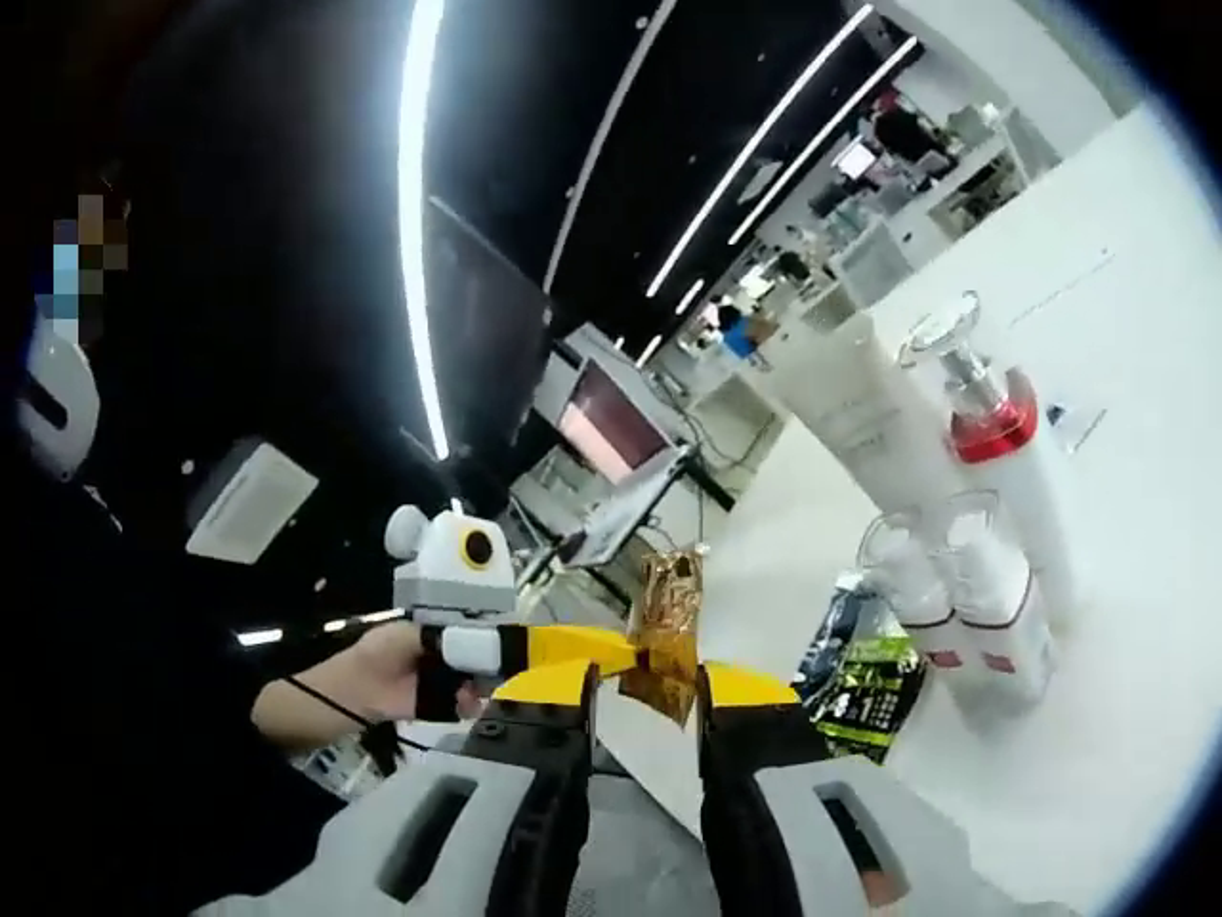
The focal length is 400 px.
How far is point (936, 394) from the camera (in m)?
0.11
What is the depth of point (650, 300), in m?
5.07
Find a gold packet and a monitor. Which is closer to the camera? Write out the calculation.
Gold packet: pixel (669, 610), depth ≈ 14.7 cm
Monitor: pixel (604, 425), depth ≈ 82.7 cm
Comparison: 14.7 < 82.7
Closer to the camera: gold packet
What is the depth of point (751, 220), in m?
4.29
